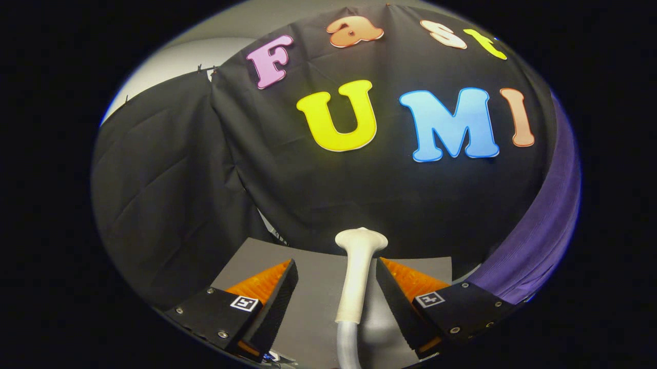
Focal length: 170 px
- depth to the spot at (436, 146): 20 in.
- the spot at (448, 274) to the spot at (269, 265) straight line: 16 in.
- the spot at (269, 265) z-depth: 14 in.
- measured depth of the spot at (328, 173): 29 in.
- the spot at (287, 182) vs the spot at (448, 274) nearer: The spot at (448, 274).
